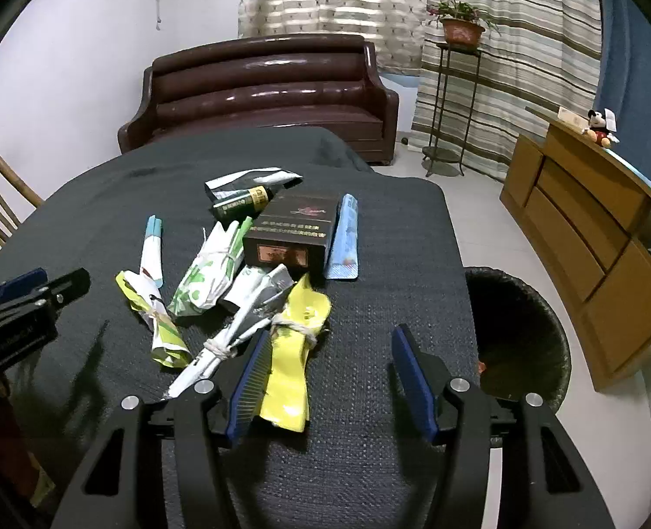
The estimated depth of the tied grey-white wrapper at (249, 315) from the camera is 14 cm.
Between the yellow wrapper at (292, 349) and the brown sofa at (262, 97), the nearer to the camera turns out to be the yellow wrapper.
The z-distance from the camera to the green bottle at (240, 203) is 22 cm.
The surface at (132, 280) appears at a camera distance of 15 cm.
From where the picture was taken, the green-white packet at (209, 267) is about 15 cm away.
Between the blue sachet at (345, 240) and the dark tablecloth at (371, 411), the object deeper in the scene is the blue sachet.
